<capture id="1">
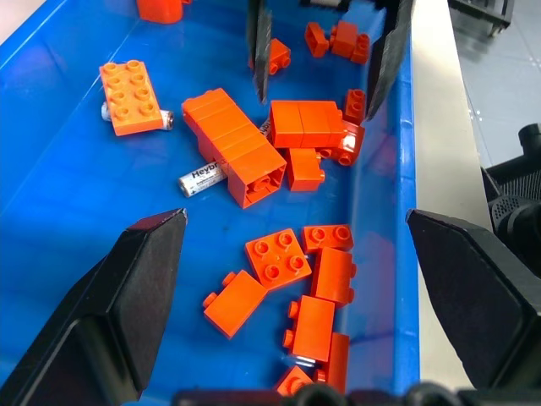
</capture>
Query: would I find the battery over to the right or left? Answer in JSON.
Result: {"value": "left"}
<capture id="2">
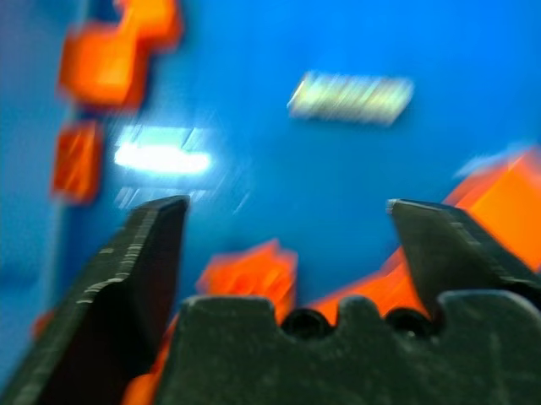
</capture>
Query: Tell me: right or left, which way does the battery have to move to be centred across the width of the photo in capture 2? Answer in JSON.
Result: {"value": "left"}
